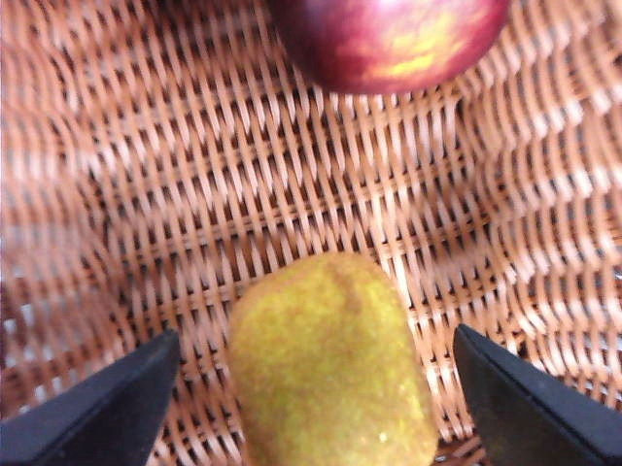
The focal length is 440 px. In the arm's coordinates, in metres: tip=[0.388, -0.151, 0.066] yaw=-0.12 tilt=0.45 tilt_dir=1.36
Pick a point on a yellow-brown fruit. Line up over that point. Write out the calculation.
Yellow-brown fruit: pixel (330, 380)
Where the gripper would land: (321, 339)
Gap right in the picture ≈ 0.002 m
Gap up in the picture ≈ -0.007 m
Picture right, in the arm's axes = (cos(yaw), sin(yaw)) = (cos(-0.12), sin(-0.12)) = (0.993, -0.120)
Picture up, in the arm's axes = (-sin(yaw), cos(yaw)) = (0.120, 0.993)
Move = gap right * picture right + gap up * picture up = 0.002 * (0.993, -0.120) + (-0.007) * (0.120, 0.993) = (0.001, -0.007) m
New position = tip + move = (0.388, -0.151) + (0.001, -0.007) = (0.389, -0.158) m
Length of the move = sqrt(0.001^2 + (-0.007)^2) = 0.007 m
Lined up already (within 0.02 m)? 0.007 < 0.02, so yes
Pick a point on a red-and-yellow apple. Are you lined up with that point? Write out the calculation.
Red-and-yellow apple: pixel (389, 33)
Where the gripper would land: (321, 339)
Gap right in the picture ≈ 0.015 m
Gap up in the picture ≈ 0.075 m
Picture right, in the arm's axes = (cos(yaw), sin(yaw)) = (cos(-0.12), sin(-0.12)) = (0.993, -0.120)
Picture up, in the arm's axes = (-sin(yaw), cos(yaw)) = (0.120, 0.993)
Move = gap right * picture right + gap up * picture up = 0.015 * (0.993, -0.120) + 0.075 * (0.120, 0.993) = (0.024, 0.073) m
New position = tip + move = (0.388, -0.151) + (0.024, 0.073) = (0.412, -0.078) m
Length of the move = sqrt(0.024^2 + 0.073^2) = 0.077 m
Lined up (within 0.02 m)? 0.077 >= 0.02, so no
